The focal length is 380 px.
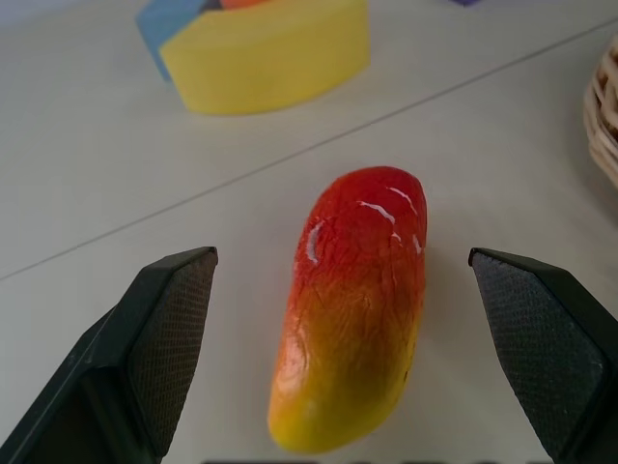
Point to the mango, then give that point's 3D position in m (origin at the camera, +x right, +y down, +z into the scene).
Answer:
(352, 308), at (0.013, 0.023, 0.118)

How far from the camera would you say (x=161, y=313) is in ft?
0.225

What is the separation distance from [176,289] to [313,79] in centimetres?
21.8

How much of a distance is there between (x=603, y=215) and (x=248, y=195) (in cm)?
17.5

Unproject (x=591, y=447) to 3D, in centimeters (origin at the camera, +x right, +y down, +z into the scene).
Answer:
(4.5, 3.4, 6.1)

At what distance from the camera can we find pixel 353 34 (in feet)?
0.824

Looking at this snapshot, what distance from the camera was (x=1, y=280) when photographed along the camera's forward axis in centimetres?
21.5

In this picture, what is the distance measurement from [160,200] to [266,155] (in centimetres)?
7.0

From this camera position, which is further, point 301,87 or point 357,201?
point 301,87

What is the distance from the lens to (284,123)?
0.256m

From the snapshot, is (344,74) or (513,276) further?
(344,74)

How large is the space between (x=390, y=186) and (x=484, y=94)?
0.136m

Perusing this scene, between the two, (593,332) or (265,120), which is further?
(265,120)

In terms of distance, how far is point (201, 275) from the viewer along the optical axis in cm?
9.2

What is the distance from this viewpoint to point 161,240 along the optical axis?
0.211 metres

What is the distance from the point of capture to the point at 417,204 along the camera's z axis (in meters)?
0.149

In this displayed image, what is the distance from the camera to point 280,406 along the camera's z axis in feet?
0.380

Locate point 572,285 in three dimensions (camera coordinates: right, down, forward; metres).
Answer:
(0.050, 0.010, 0.072)
